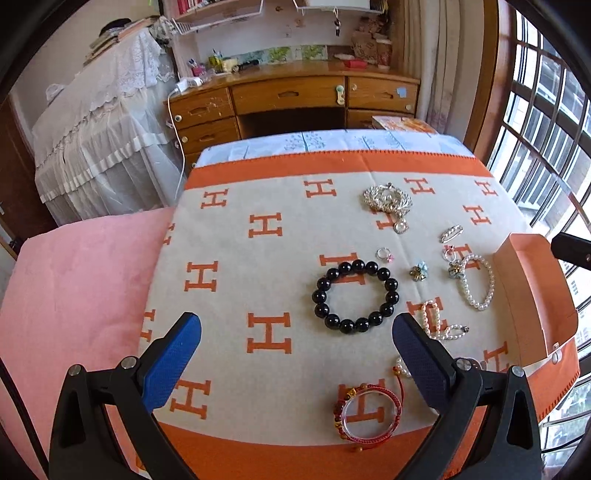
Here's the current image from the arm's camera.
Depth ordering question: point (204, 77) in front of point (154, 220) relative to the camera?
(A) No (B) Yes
(A) No
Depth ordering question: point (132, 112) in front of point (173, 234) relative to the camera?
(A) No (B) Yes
(A) No
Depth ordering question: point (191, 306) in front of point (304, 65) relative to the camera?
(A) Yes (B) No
(A) Yes
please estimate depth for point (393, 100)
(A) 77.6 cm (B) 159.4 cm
(A) 77.6 cm
